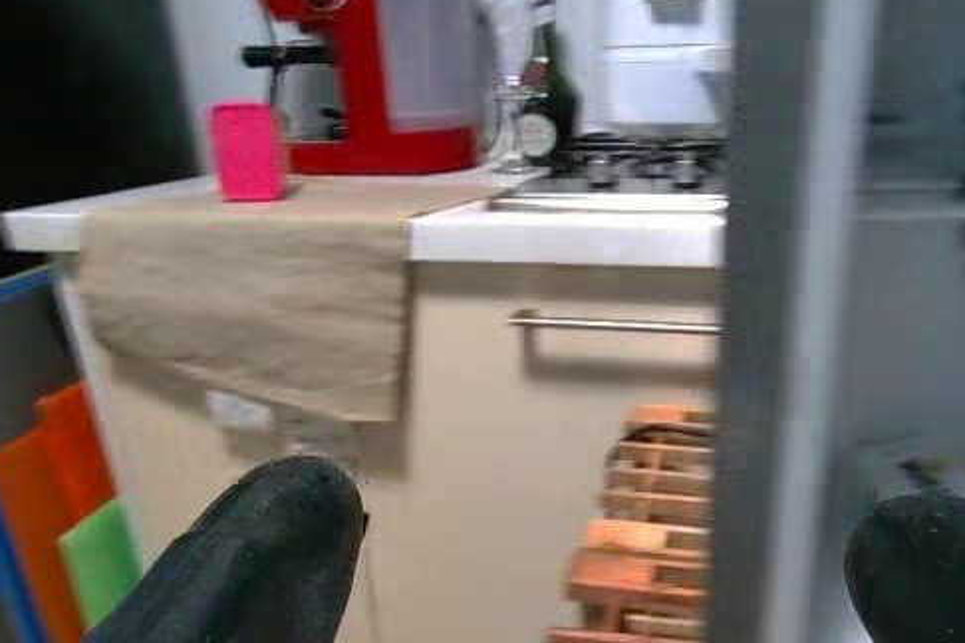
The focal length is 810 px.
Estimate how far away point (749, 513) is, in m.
0.279
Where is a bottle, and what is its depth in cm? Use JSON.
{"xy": [549, 116], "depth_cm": 104.7}
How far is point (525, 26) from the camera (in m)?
1.104
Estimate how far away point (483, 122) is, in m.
1.106
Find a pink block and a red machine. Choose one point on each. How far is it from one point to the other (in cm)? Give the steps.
Pink block: pixel (249, 145), depth ≈ 79.0 cm
Red machine: pixel (394, 34), depth ≈ 95.3 cm
Gap in the image plane ≈ 22.1 cm
Depth gap = 95.3 − 79.0 = 16.3 cm
Total distance = √(gap in the image plane² + depth gap²) = √(22.1² + 16.3²) = 27.5 cm
